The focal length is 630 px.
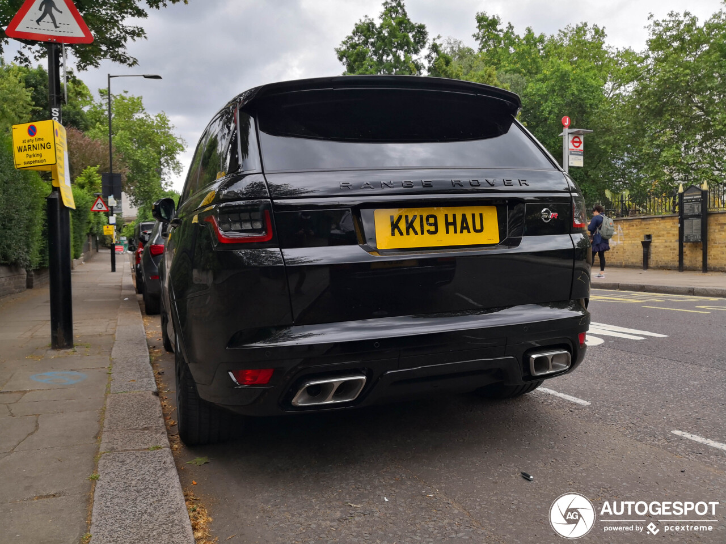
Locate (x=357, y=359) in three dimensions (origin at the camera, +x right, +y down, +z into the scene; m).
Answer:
(-0.02, 0.37, 2.62)

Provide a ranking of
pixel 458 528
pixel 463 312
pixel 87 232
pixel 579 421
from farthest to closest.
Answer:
pixel 87 232
pixel 579 421
pixel 463 312
pixel 458 528

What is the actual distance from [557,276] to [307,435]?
1.58 m

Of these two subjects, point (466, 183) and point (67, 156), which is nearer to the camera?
point (466, 183)

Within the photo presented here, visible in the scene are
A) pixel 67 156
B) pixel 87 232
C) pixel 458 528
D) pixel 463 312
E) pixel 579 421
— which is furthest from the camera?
pixel 87 232

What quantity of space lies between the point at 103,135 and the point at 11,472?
6643 centimetres

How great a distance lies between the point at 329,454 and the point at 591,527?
4.30 ft

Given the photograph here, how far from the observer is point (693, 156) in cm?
2755

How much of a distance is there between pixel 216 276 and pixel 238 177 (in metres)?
0.44

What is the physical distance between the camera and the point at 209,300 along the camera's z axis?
2686mm

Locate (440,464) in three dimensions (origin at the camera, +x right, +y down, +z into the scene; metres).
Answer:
(0.37, 0.92, 3.01)

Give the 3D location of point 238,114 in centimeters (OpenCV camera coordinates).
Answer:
(-58, -74, 295)

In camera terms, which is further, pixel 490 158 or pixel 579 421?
pixel 579 421

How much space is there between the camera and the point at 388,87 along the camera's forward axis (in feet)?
9.78

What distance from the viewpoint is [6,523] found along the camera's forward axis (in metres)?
2.45

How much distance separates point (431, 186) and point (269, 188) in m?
0.71

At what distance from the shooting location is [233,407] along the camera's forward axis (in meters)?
2.77

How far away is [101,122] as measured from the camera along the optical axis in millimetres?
70375

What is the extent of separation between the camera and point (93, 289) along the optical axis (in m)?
14.2

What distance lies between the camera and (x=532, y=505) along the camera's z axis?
255 cm

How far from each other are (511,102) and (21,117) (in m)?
34.9

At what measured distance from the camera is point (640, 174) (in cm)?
3188

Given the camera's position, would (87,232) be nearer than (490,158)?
No
